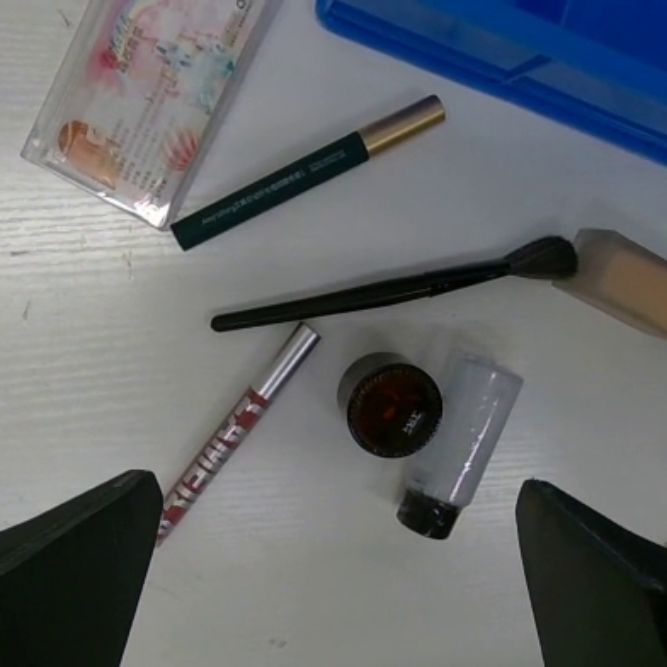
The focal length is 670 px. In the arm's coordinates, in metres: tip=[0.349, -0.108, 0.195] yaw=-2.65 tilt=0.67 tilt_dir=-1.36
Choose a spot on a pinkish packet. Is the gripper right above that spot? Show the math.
Pinkish packet: pixel (147, 85)
Spot straight below the gripper: (270, 363)
Offset right in the image ≈ -0.048 m
Offset up in the image ≈ 0.116 m
Image right, in the arm's axes = (cos(yaw), sin(yaw)) = (cos(-2.65), sin(-2.65)) = (-0.882, -0.472)
Image up, in the arm's axes = (-sin(yaw), cos(yaw)) = (0.472, -0.882)
Move = offset right * image right + offset up * image up = -0.048 * (-0.882, -0.472) + 0.116 * (0.472, -0.882) = (0.097, -0.080) m
Goal = tip + move = (0.349, -0.108) + (0.097, -0.080) = (0.446, -0.188) m
Distance to move = sqrt(0.097^2 + (-0.080)^2) = 0.126 m
Lined up (within 0.02 m)? 0.126 >= 0.02, so no
